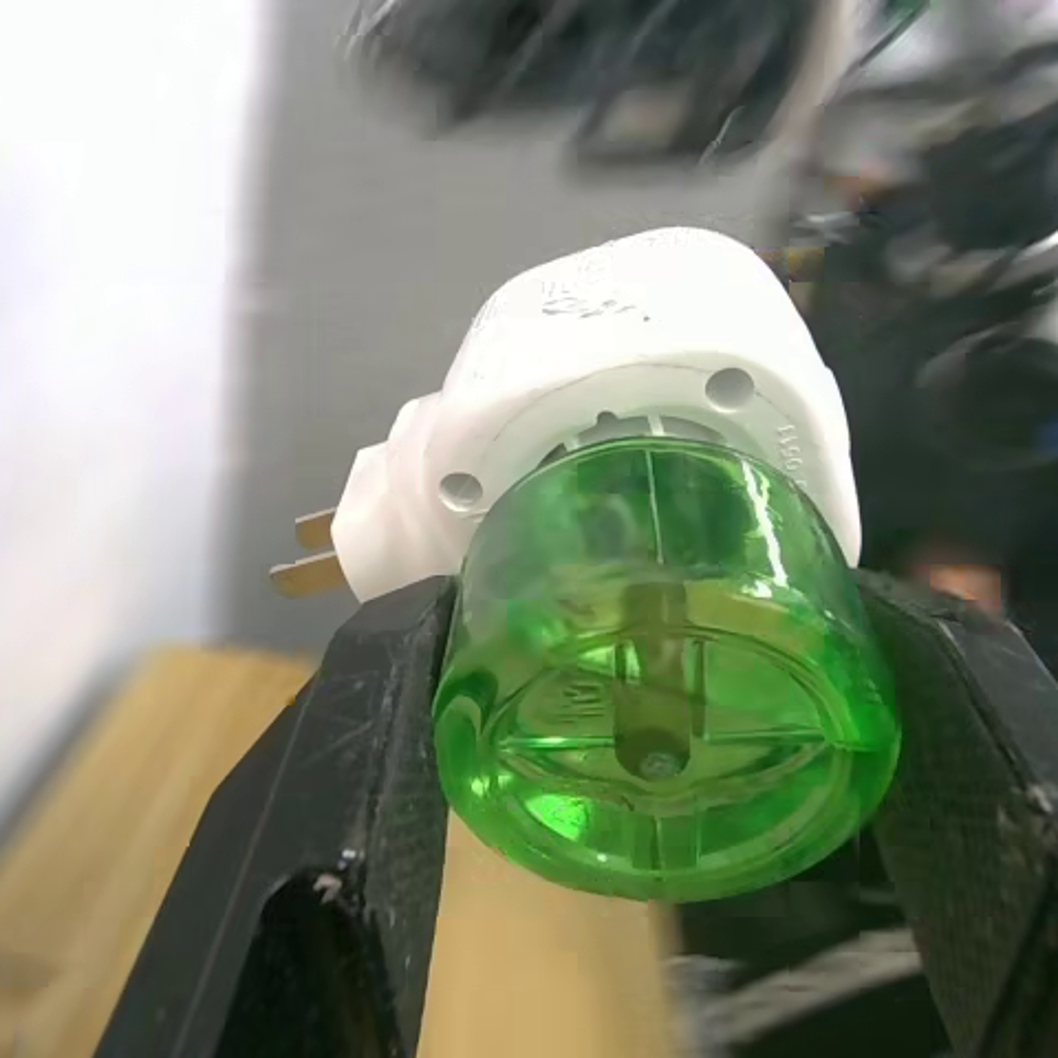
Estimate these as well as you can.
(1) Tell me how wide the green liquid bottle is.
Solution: 1.6 inches or so.
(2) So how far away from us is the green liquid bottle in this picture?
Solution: Estimated at 3.1 inches.
